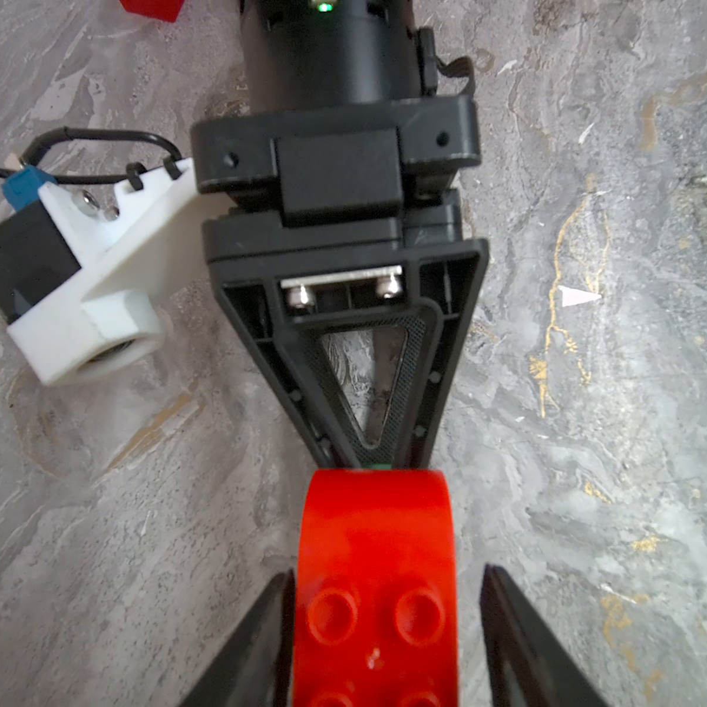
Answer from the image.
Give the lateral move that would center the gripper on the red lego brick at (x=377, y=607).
0.002 m left
